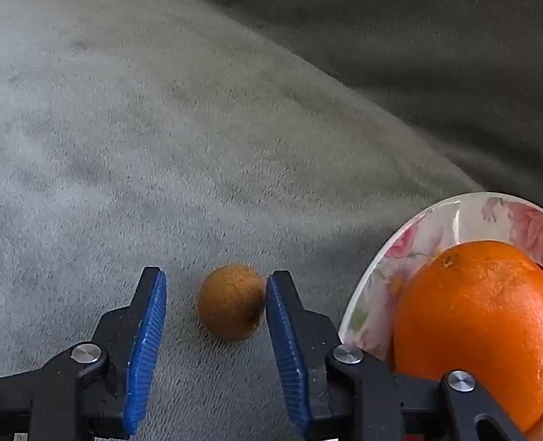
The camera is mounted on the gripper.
> So how far away from us is the spot at pixel (212, 403) in this picture (centimeters)?
13.5 centimeters
> Is the spot at pixel (388, 333) or is the spot at pixel (179, 84) the farther one from the camera?
the spot at pixel (179, 84)
> If I drew a straight line from the spot at pixel (411, 360) to the spot at pixel (388, 333), how long would it be (centimeters)?
2.3 centimeters
